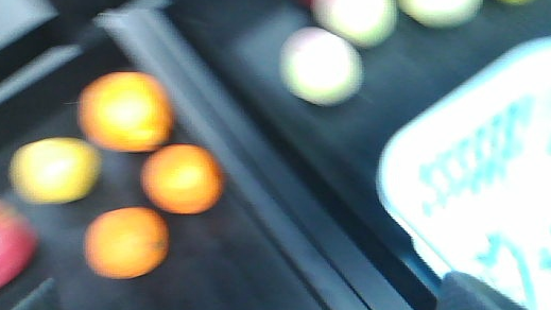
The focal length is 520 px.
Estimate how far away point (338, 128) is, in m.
0.602
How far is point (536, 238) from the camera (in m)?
0.478
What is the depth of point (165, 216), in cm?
60.7
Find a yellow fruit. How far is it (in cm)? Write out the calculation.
Position in the image: (55, 171)
Edges: (55, 138), (55, 203)
Size in the image = 203 − 138 = 65 px
Real size ≈ 7.5 cm
Distance = focal length × real size / size in the image = 520 × 7.5 / 65 = 60.0 cm
